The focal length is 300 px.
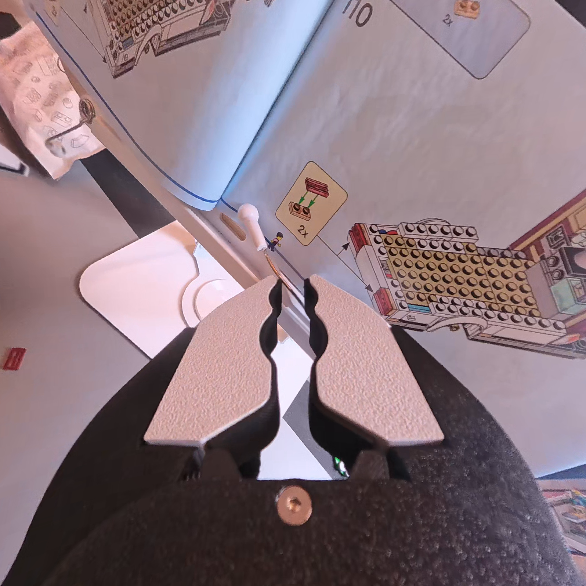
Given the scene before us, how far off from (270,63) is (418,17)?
0.051 m

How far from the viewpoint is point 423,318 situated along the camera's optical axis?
125mm

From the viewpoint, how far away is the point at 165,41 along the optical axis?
122 millimetres

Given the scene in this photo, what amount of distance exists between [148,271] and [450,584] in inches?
12.26

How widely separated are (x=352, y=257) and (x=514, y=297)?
0.204ft

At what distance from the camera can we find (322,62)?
11.0 centimetres

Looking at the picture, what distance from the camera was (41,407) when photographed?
211 millimetres

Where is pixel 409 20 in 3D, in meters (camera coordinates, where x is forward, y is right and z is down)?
(0.096, 0.038, -0.088)

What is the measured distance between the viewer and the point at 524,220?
0.329ft

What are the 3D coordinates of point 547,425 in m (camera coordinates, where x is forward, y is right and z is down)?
(0.116, 0.101, 0.053)

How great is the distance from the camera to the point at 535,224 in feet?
0.325

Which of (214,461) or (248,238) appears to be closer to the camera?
(214,461)

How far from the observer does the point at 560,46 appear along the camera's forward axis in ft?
0.274

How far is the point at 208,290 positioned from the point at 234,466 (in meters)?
0.260

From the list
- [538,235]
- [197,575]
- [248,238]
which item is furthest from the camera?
[248,238]

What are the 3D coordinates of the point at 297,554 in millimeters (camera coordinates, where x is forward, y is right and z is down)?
(43, 1, 39)

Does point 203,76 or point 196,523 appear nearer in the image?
point 196,523

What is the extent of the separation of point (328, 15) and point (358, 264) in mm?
90

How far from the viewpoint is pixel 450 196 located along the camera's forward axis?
10.7 centimetres

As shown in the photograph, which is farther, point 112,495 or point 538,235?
point 538,235

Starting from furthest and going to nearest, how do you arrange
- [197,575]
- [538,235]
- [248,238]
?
[248,238]
[538,235]
[197,575]

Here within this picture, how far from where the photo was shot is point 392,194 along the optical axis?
11.6 centimetres

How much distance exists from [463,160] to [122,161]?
0.160 m
